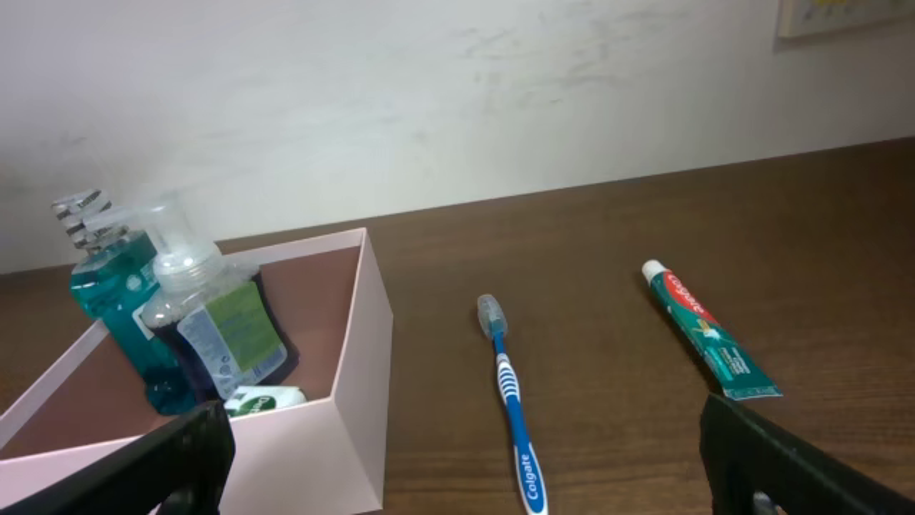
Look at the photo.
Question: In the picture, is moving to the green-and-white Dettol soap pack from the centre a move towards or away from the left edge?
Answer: Towards.

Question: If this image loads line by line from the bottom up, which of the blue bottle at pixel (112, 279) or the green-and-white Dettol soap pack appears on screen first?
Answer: The green-and-white Dettol soap pack.

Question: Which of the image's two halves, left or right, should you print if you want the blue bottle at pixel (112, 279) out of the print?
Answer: Right.

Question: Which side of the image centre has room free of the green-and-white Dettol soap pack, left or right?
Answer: Right.

